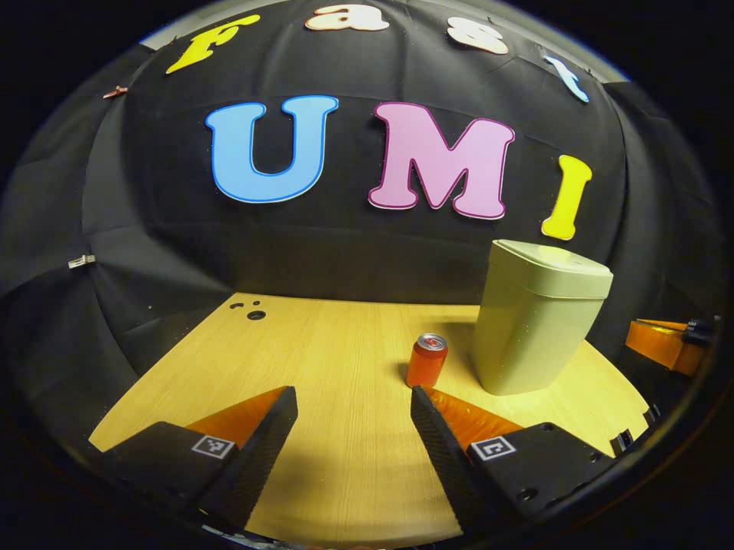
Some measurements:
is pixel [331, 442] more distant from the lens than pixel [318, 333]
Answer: No.
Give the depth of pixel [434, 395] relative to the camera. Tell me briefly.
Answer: Pixel [434, 395] sits 13.2cm from the camera.
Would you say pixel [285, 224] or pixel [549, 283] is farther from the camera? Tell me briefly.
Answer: Of pixel [285, 224] and pixel [549, 283], the one farther from the camera is pixel [285, 224].
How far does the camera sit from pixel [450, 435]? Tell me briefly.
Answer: Seen from the camera, pixel [450, 435] lies at a depth of 8.6cm.
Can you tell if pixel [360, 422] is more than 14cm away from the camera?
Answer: Yes.
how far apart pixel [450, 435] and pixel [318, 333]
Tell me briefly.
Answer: The actual distance between pixel [450, 435] and pixel [318, 333] is close to 51.6cm.
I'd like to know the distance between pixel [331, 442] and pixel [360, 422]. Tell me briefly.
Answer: Between pixel [331, 442] and pixel [360, 422], the distance is 6.3cm.
